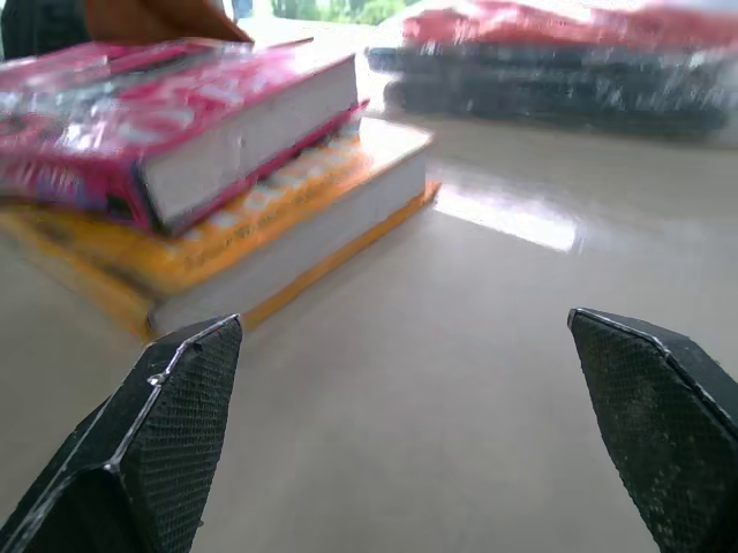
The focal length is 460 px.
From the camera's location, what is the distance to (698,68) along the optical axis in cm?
25.2

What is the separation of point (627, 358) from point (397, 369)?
0.09m

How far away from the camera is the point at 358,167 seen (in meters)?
0.22

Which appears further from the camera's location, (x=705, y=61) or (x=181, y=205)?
(x=705, y=61)

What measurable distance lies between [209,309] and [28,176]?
3.95 inches

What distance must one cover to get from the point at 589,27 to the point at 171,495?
1.014ft

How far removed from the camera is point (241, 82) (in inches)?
8.41

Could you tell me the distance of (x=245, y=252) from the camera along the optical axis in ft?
0.55

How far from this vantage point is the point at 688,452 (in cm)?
6.3

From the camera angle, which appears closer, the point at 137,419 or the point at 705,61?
the point at 137,419

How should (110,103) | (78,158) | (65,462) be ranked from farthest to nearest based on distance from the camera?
(110,103) > (78,158) > (65,462)

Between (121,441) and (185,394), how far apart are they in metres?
0.01

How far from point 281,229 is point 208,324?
9.5cm

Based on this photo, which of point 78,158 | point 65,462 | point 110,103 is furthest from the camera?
point 110,103

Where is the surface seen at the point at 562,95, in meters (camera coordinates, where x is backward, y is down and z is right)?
(-0.277, -0.113, 0.122)

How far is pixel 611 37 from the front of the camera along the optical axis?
10.12 inches

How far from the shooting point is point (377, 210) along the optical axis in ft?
0.73

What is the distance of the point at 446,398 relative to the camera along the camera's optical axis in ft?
0.47

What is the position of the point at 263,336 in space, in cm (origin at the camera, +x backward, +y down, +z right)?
(-18.4, 2.4, -4.0)

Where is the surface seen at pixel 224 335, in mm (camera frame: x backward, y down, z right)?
(-91, 12, -28)

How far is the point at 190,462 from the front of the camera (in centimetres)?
7.1

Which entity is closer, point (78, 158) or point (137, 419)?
point (137, 419)

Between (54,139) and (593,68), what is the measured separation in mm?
280
